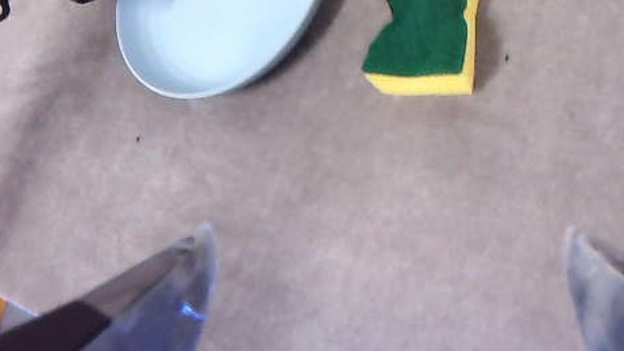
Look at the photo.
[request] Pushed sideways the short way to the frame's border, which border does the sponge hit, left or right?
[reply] Right
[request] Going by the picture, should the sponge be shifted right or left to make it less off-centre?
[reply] Left
